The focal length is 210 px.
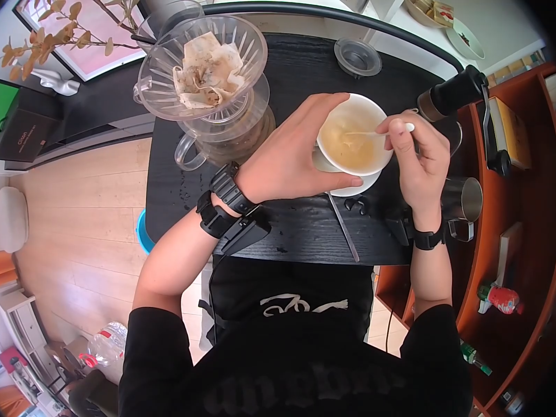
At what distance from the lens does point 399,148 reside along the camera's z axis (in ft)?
0.574

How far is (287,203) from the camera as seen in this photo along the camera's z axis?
1.030ft

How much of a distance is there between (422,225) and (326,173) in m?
0.140

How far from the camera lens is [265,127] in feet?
0.832

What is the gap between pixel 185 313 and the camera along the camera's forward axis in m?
1.020

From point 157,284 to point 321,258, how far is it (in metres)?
0.246

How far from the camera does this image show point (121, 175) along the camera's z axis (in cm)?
92.7

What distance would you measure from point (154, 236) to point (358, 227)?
330 millimetres

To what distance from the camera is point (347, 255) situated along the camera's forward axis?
317mm

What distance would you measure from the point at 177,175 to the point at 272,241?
0.178 meters

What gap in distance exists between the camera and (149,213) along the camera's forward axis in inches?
12.03

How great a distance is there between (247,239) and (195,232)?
0.067 metres

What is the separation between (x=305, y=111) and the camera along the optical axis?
0.686 ft

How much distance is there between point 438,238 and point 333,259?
0.534 feet

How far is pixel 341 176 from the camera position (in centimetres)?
22.7

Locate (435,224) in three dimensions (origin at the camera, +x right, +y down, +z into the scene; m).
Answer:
(0.200, 0.019, 0.215)

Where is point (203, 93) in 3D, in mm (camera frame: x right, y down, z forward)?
(-64, -103, 162)

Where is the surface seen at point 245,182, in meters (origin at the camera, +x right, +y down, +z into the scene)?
(-0.034, -0.028, 0.224)
